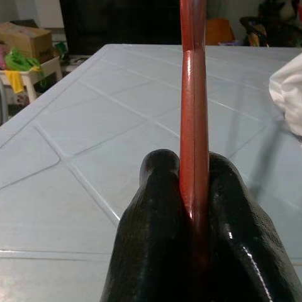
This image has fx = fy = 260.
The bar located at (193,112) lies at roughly 7 centimeters from the camera.
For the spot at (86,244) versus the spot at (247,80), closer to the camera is the spot at (86,244).
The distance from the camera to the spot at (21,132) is 28 centimeters.
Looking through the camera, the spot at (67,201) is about 19 centimeters away.
